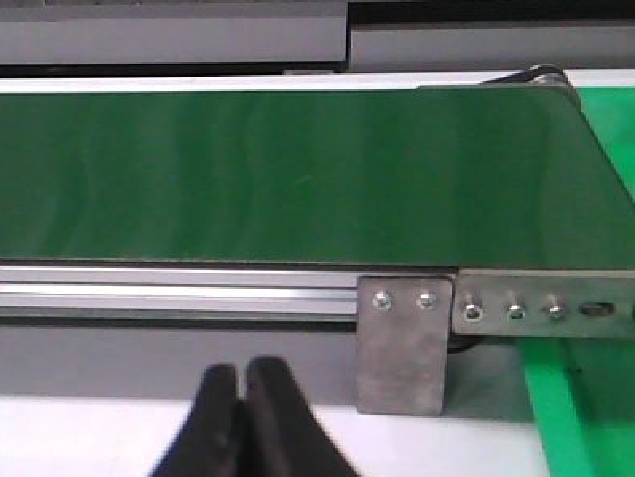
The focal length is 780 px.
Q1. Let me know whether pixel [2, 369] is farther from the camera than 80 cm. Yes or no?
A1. No.

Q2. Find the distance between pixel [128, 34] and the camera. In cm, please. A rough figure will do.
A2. Around 59 cm.

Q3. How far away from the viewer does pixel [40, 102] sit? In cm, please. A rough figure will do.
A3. About 40 cm.

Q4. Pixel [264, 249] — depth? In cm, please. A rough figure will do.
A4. Its depth is about 30 cm.

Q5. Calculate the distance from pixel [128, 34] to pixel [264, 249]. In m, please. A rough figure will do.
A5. My estimate is 0.36 m.

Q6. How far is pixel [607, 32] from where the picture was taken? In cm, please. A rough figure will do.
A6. About 59 cm.

